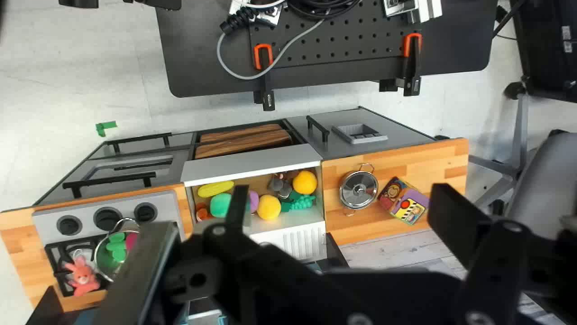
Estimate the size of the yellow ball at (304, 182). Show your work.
Physical size: about 6.2 cm
Endpoints: (300, 193), (310, 172)
Size in pixels = sqrt((310 - 300)^2 + (193 - 172)^2) = 23 px
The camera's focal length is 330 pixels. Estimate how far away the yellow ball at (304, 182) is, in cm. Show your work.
Distance from the camera = focal length * physical size / size in pixels = 330 * 6.2 / 23 = 89.0 cm
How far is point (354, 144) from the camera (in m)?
0.90
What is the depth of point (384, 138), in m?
0.91
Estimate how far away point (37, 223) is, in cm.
70.9
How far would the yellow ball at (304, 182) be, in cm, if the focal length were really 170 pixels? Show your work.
Distance from the camera = focal length * physical size / size in pixels = 170 * 6.2 / 23 = 45.8 cm
